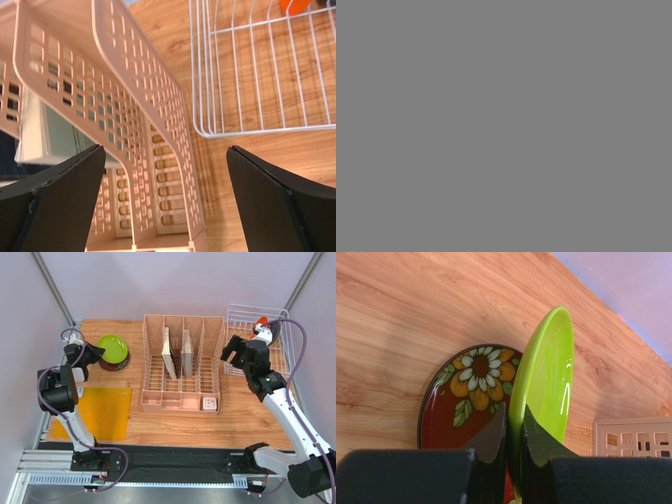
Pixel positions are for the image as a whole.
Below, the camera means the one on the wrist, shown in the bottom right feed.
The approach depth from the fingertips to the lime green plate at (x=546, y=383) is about 0.045 meters.
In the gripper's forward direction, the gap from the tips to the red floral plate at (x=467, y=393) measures 0.036 meters.
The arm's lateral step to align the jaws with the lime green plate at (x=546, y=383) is 0.027 meters to the right.
